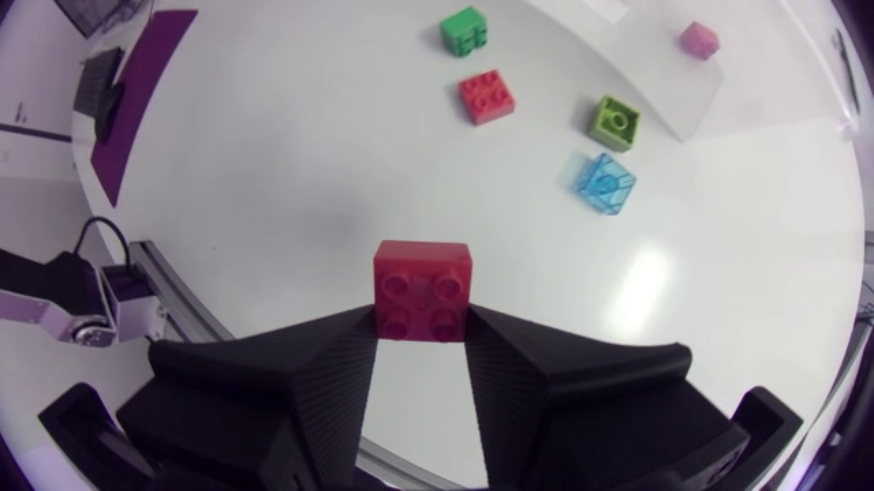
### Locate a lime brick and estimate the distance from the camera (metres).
x=616, y=122, 0.188m

